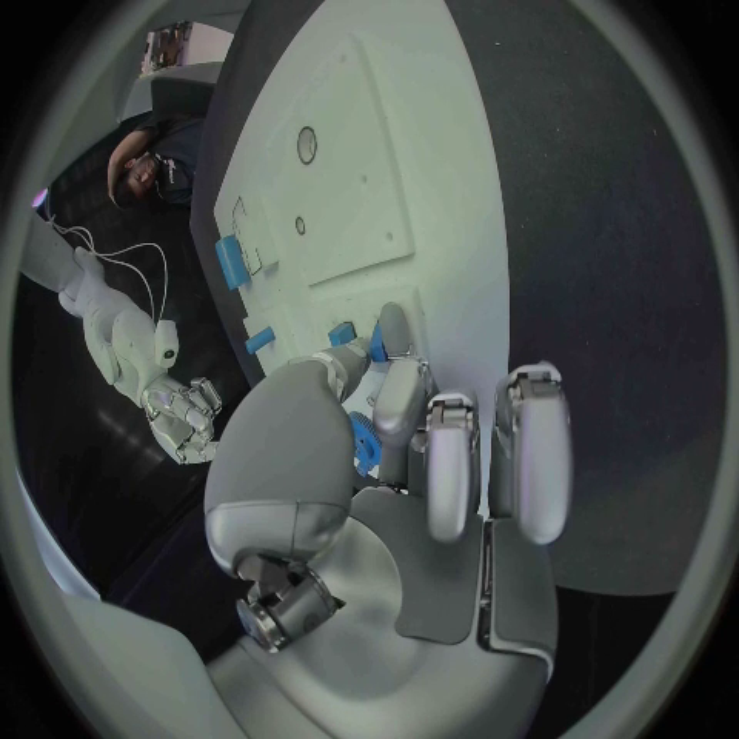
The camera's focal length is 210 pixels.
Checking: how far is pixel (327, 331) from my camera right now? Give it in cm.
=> About 19.0 centimetres.
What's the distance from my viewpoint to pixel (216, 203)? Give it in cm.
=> About 25.2 centimetres.
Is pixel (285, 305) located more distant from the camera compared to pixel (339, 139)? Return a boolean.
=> True
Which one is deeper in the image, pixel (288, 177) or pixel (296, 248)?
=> Pixel (296, 248).
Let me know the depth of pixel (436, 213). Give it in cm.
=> About 9.4 centimetres.
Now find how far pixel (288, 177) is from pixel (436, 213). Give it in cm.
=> About 12.4 centimetres.
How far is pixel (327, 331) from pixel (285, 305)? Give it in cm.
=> About 8.0 centimetres.
